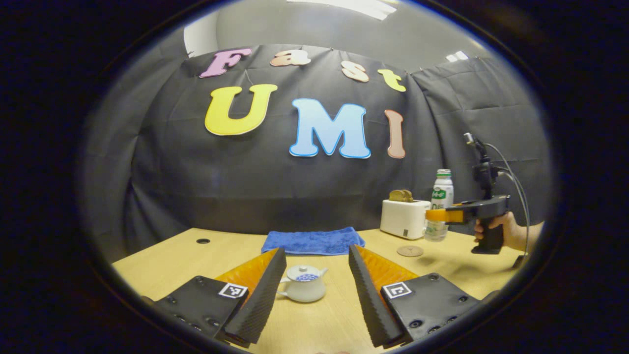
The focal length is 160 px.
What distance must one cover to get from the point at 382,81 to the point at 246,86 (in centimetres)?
89.3

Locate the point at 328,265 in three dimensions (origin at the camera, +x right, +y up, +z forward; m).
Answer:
(0.040, -0.285, 0.397)

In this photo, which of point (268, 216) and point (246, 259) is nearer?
point (246, 259)

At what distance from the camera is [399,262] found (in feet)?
1.19

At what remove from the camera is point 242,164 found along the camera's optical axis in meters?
0.62

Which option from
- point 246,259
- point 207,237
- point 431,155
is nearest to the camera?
point 246,259

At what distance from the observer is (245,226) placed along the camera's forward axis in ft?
2.04

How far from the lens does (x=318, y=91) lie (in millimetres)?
720

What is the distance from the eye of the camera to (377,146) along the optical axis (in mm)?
751

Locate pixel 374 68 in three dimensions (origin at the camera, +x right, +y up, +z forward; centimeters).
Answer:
(45.3, 97.3, 85.2)

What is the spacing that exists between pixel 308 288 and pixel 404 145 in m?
0.91

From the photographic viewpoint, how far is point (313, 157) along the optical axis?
2.220 ft

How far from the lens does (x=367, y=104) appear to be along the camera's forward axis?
0.77 metres

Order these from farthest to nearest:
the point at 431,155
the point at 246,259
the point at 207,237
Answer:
the point at 431,155 > the point at 207,237 > the point at 246,259

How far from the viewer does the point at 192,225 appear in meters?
0.58

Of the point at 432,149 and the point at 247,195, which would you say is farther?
the point at 432,149

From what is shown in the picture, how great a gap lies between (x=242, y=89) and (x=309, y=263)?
938 millimetres

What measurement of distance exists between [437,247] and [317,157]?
655 millimetres

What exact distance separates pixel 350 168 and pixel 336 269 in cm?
48.9

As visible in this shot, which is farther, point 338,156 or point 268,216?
point 338,156

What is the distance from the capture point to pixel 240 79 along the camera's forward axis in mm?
644

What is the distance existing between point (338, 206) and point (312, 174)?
20.0 cm

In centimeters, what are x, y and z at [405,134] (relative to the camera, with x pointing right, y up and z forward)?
(55.4, 31.7, 81.3)
